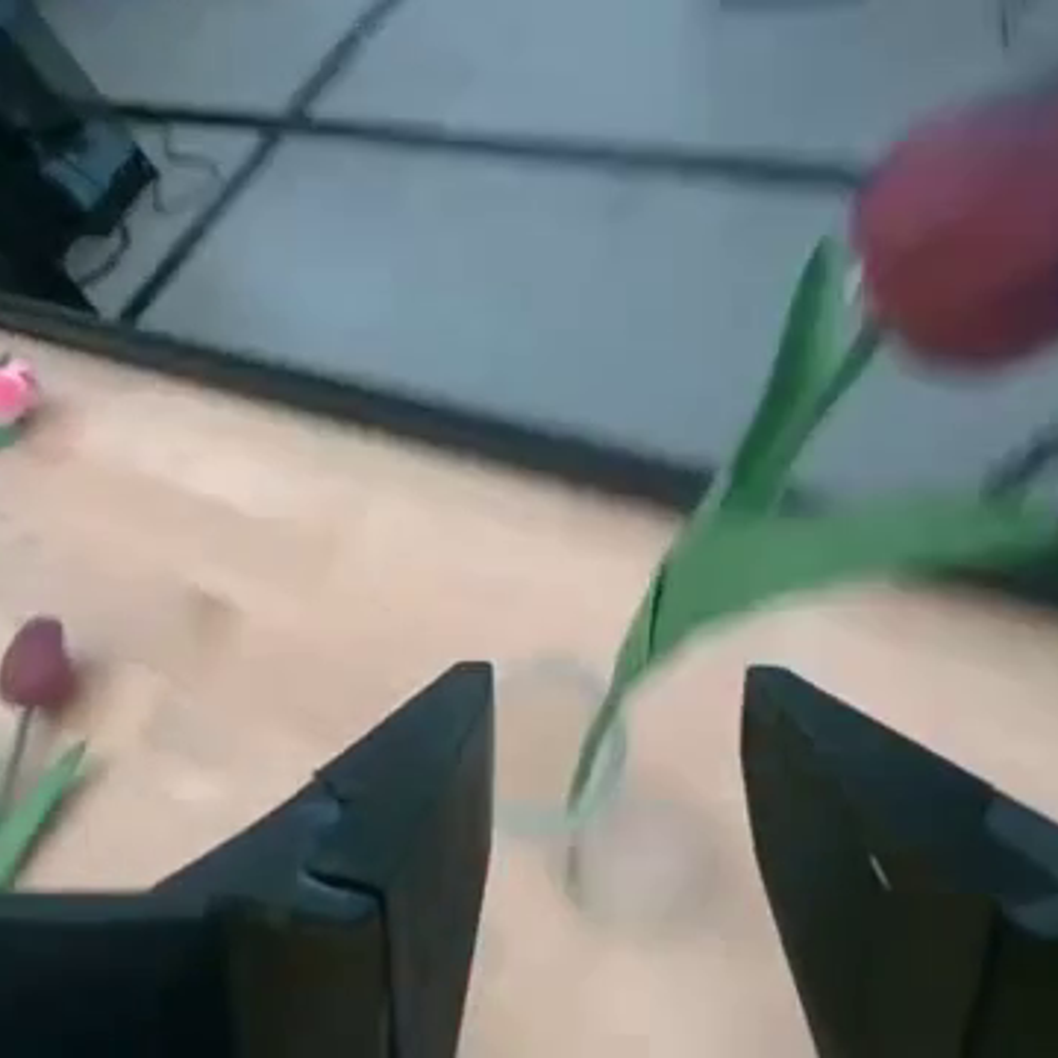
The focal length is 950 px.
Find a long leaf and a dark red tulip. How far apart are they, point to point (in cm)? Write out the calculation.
Long leaf: at (19, 833), depth: about 44.1 cm
Dark red tulip: at (39, 680), depth: about 45.7 cm
Difference across the image: about 6.9 cm
Depth difference = 45.7 - 44.1 = 1.6 cm
Straight-line distance = sqrt(difference across the image^2 + depth difference^2) = sqrt(6.9^2 + 1.6^2) = 7.1 cm
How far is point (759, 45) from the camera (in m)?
1.92
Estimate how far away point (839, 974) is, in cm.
7.9
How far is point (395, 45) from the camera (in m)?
2.28
